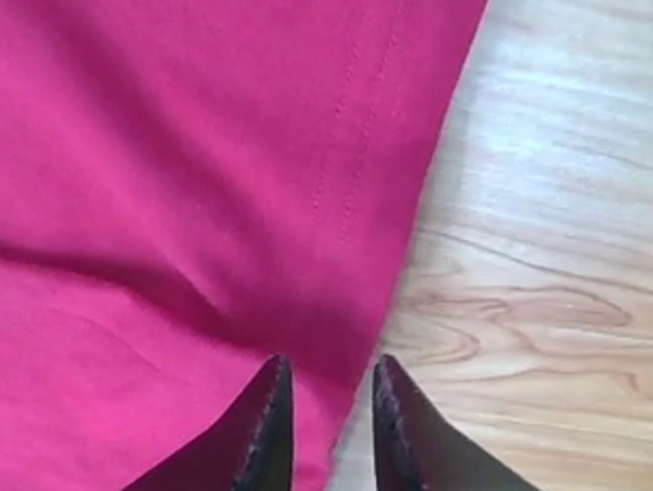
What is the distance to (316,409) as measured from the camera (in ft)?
0.71

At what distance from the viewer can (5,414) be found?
0.749ft

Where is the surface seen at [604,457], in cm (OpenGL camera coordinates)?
(7.5, -5.7, -22.3)

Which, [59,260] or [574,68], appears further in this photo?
[59,260]

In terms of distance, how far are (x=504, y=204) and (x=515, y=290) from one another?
0.076 ft

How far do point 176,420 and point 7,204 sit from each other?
72 mm

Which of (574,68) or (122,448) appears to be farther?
(122,448)

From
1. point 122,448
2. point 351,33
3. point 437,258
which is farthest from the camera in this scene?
point 122,448

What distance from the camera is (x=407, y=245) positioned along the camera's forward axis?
198mm

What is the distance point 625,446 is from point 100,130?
0.511ft

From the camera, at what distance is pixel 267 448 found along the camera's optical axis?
0.10 metres

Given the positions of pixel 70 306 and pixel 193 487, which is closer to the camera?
pixel 193 487

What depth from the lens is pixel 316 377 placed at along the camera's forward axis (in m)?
0.21

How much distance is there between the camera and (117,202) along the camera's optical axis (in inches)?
7.72

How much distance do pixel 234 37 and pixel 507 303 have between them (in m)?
0.09

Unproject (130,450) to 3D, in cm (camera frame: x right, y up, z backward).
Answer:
(-5.4, -5.7, -23.2)

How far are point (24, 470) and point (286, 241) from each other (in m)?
0.11

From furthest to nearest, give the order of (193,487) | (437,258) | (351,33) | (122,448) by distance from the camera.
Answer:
(122,448)
(437,258)
(351,33)
(193,487)

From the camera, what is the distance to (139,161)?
19.0cm

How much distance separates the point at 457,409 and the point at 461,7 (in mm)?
103

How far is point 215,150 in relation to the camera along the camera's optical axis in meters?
0.19

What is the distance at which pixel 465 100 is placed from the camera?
7.18 inches

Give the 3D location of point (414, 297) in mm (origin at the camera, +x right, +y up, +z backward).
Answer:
(21, -13, -204)
